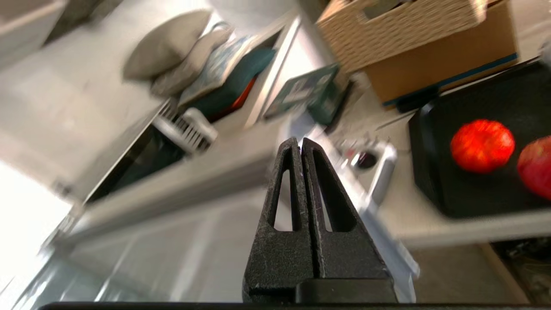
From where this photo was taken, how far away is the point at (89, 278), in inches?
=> 25.5 inches
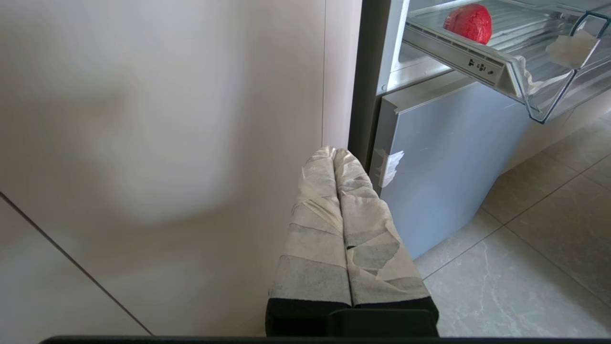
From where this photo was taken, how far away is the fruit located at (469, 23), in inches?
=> 21.0 inches
